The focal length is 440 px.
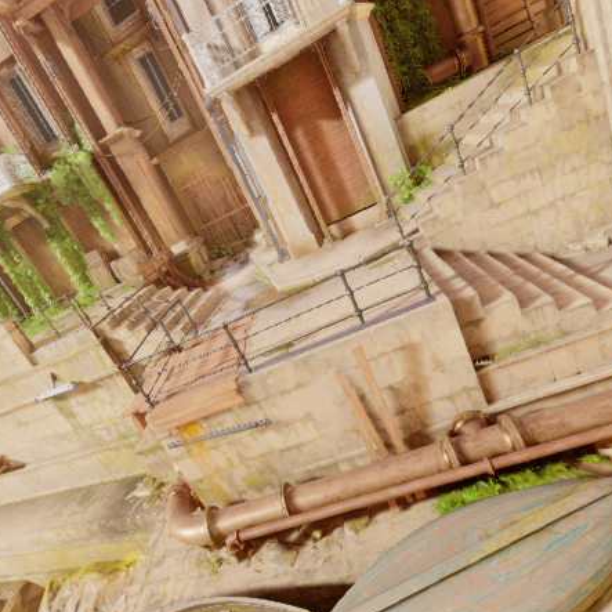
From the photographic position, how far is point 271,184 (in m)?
11.5

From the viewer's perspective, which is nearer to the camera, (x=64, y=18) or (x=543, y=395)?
(x=543, y=395)

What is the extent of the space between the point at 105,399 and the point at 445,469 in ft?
30.0

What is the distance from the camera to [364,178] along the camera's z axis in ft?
38.4

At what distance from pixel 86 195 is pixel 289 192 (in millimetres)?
8279

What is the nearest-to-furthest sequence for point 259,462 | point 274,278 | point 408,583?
point 408,583, point 259,462, point 274,278

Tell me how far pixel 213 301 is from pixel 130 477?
18.9ft

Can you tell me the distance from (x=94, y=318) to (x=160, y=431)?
6.19 meters

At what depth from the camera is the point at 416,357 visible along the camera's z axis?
7039mm

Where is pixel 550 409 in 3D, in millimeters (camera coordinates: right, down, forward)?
(3546, 1553, 6898)

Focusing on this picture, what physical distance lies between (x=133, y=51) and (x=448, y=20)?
10.5 metres

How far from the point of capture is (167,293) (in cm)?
1307

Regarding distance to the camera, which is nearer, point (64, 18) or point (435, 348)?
point (435, 348)

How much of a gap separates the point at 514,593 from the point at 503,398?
2883mm

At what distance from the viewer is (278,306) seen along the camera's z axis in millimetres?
9881

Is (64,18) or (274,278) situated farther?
(64,18)

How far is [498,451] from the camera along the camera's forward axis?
22.3ft

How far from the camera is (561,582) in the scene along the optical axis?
5341 mm

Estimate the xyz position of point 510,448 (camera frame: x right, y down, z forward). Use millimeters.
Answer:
(2946, 2109, 6759)

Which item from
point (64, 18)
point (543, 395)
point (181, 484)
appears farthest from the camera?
point (64, 18)

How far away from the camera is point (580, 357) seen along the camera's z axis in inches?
282

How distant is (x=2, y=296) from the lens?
16.5 metres

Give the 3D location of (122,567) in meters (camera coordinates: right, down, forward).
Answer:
(-4.82, 6.86, 10.73)
